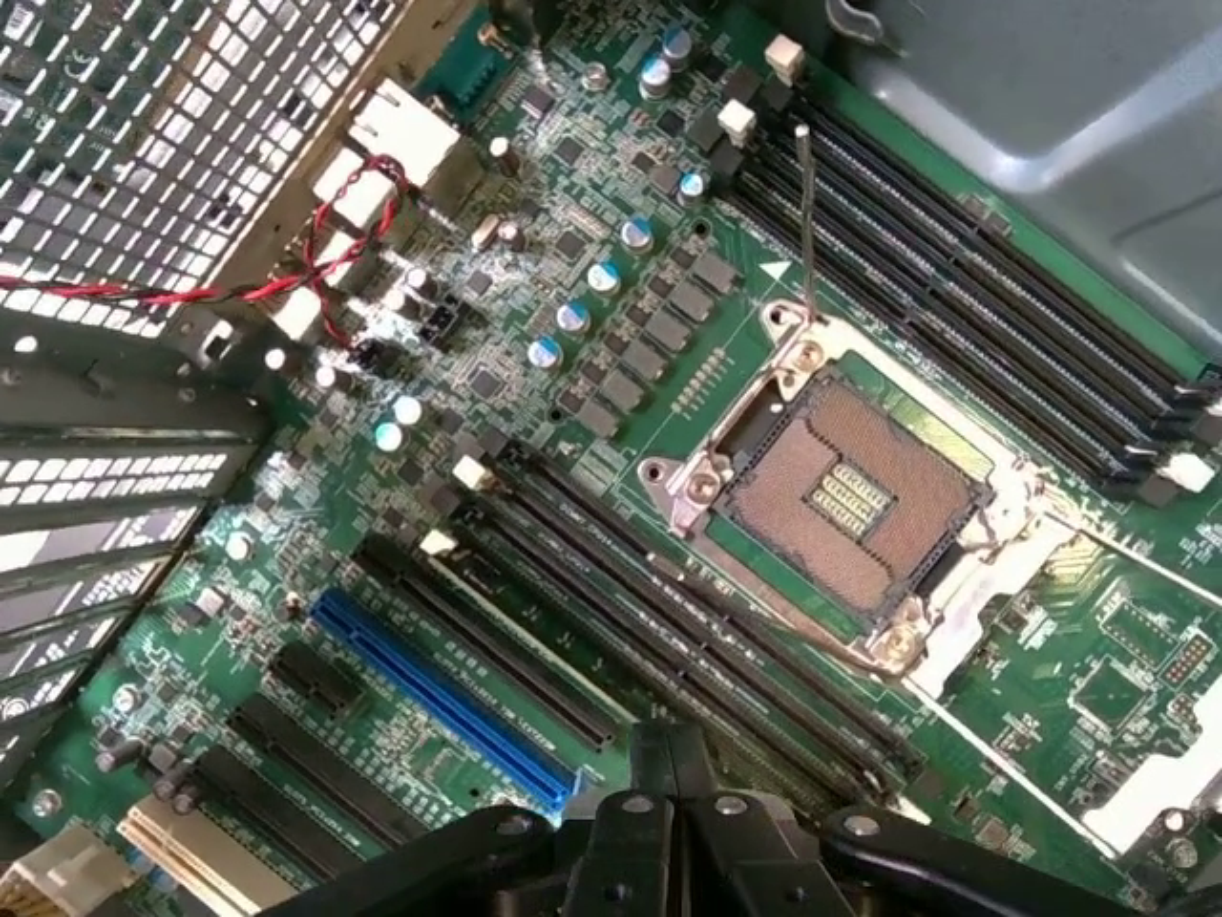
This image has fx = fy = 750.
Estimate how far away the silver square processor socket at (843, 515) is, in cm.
21.1
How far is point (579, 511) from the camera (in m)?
0.21
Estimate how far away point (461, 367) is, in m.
0.22
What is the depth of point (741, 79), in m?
0.20
